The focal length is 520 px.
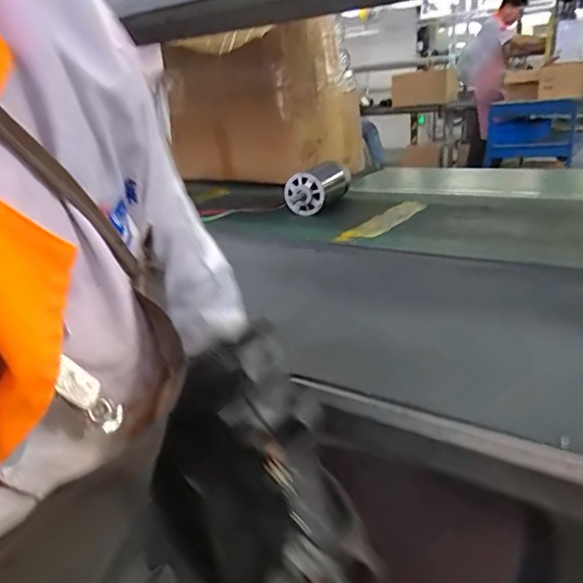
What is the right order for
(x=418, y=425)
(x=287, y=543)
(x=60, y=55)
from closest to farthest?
(x=60, y=55) → (x=287, y=543) → (x=418, y=425)

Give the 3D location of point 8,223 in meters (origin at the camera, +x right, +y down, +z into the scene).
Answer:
(-0.095, -0.023, 0.176)

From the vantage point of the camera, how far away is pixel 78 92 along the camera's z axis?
0.210 meters

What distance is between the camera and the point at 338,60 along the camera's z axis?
1322 mm

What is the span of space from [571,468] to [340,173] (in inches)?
33.02

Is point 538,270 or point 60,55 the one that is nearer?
point 60,55

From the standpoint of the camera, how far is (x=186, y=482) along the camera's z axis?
331 mm

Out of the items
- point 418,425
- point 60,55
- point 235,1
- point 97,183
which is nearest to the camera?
point 60,55

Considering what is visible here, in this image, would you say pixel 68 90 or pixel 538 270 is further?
pixel 538 270

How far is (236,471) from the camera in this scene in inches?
12.71

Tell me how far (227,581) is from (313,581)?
5.6 centimetres

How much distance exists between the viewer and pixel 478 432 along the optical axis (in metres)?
0.358

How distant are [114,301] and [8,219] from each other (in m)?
0.057

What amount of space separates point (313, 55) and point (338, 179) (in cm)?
32.7

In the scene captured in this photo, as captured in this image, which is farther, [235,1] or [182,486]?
[235,1]

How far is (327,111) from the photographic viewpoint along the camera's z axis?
1.253 meters

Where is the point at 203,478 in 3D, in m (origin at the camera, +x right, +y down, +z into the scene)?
(-0.055, 0.117, 0.328)

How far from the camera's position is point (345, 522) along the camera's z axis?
1.032 feet

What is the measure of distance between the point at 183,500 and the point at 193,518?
0.013 metres

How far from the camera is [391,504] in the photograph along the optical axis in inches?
17.61

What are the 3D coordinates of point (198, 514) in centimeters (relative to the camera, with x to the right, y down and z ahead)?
(-5.8, 13.8, 32.5)

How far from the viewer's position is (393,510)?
44.4 centimetres
